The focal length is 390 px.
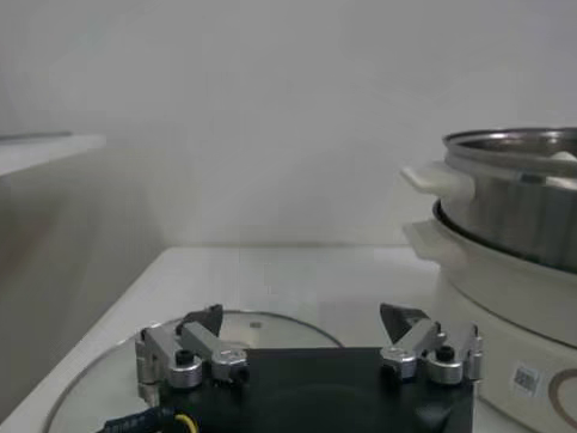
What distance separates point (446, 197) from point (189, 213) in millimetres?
496

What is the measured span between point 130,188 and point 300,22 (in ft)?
1.325

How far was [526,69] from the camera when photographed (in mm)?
609

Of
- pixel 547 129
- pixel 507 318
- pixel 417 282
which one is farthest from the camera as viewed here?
pixel 417 282

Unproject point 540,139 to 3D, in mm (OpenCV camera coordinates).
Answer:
(292, -89, 457)

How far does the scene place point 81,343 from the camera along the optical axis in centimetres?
44.3

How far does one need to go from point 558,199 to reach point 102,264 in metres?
0.741

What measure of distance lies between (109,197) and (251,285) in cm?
33.4

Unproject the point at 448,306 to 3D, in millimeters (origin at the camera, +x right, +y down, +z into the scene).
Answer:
(151, 85, 370)

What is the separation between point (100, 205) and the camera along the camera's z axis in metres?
0.715

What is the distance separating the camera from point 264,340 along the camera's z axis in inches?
17.04

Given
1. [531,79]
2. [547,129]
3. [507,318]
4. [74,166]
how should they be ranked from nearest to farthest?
1. [507,318]
2. [547,129]
3. [531,79]
4. [74,166]

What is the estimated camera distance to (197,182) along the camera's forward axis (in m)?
0.693

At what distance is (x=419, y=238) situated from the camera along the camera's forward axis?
1.193ft

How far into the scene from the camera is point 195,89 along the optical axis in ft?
2.114

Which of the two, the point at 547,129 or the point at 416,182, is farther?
the point at 547,129

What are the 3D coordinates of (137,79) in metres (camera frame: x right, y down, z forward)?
(-0.250, -0.226, 0.644)

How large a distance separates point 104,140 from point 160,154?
0.308ft

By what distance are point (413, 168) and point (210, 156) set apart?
401 millimetres

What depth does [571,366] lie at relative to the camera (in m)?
0.272

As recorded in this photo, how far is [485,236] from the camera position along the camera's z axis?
12.03 inches

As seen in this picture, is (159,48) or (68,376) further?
(159,48)

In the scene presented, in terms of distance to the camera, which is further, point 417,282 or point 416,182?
point 417,282
